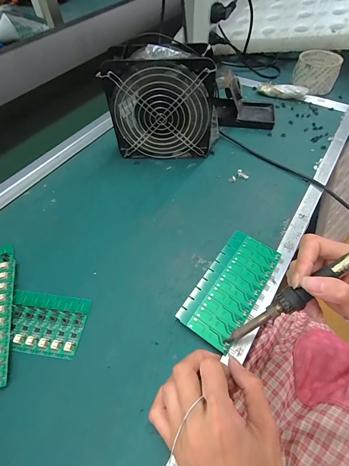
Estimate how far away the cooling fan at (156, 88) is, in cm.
38.4
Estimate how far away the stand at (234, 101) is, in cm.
47.3
